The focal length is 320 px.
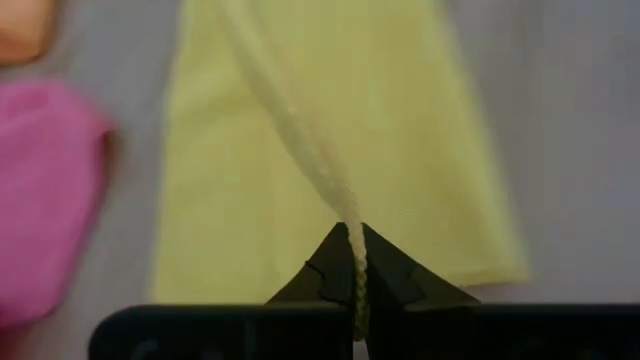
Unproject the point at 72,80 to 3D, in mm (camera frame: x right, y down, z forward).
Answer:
(-171, -70, 218)

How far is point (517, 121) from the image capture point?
192mm

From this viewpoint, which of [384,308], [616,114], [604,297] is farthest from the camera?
[616,114]

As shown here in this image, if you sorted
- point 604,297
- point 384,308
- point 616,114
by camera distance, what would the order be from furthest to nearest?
point 616,114 > point 604,297 > point 384,308

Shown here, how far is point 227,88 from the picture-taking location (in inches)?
8.04

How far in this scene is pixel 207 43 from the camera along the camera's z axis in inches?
8.70

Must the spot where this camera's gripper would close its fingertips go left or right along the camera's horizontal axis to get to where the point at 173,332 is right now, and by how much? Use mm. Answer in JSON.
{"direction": "left", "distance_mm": 27}

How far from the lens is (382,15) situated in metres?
0.206

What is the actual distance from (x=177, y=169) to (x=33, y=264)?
8.5 centimetres

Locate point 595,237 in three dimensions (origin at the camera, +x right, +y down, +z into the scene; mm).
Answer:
(141, 28, 165)

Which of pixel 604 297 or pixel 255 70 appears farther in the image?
pixel 255 70

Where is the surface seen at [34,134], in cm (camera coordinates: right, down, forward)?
(-17.4, -2.9, 19.3)

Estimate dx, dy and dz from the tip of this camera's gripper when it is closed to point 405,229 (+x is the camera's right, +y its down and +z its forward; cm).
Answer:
(3.1, 0.4, 5.1)

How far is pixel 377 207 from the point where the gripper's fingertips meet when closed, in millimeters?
58

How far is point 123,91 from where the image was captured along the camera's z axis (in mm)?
213

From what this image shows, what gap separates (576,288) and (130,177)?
246mm

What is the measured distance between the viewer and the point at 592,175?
17.8 centimetres

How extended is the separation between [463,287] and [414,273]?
0.104 meters

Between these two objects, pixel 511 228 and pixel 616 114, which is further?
pixel 616 114

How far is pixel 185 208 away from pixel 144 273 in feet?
0.128

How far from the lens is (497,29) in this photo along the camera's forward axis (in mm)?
220

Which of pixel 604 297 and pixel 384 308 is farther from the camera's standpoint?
pixel 604 297

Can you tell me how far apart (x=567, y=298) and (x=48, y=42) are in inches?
14.28

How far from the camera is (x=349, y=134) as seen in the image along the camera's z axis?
0.181 meters

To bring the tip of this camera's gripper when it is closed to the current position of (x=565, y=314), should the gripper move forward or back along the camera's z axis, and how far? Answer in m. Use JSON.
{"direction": "back", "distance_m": 0.075}

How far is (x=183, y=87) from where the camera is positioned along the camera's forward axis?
0.687 feet

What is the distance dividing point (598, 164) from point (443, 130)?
90mm
